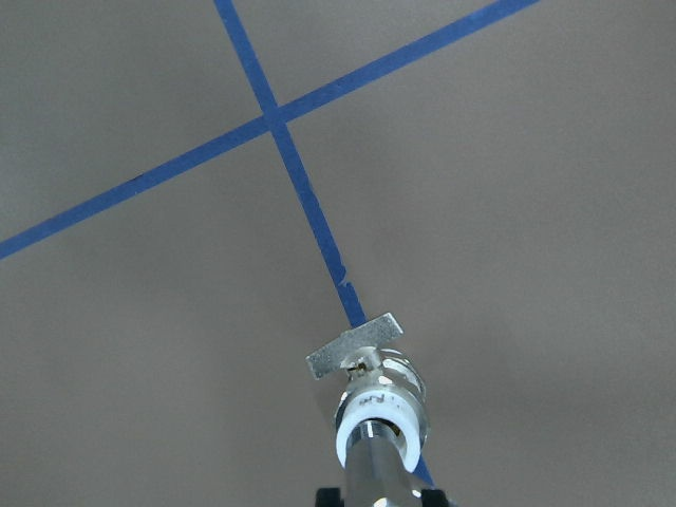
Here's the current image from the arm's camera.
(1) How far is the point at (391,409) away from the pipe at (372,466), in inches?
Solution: 1.7
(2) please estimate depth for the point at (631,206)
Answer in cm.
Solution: 26.3
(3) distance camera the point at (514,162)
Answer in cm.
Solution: 27.1
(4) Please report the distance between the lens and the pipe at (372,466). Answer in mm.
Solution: 158
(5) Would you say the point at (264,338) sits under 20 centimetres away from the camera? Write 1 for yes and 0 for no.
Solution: 0
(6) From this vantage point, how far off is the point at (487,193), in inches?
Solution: 10.8
